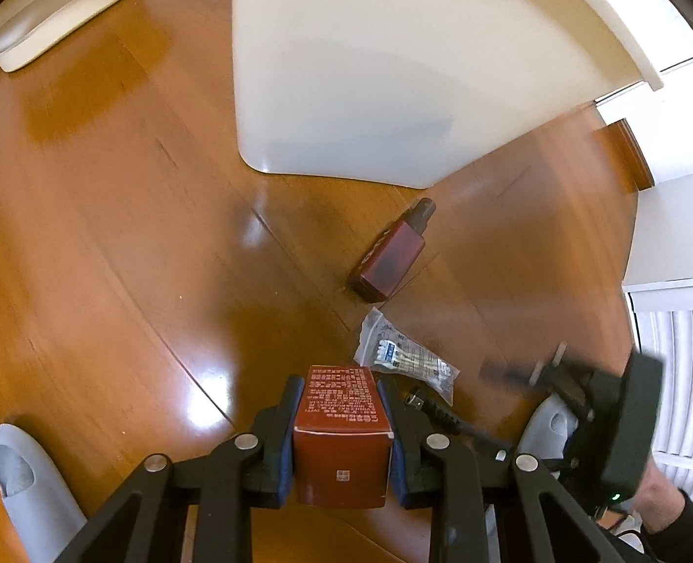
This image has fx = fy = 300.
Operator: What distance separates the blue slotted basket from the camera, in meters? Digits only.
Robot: not in the image
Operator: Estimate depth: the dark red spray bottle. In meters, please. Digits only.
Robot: 0.228
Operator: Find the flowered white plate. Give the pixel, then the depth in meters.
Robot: no flowered white plate visible
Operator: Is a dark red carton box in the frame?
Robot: yes
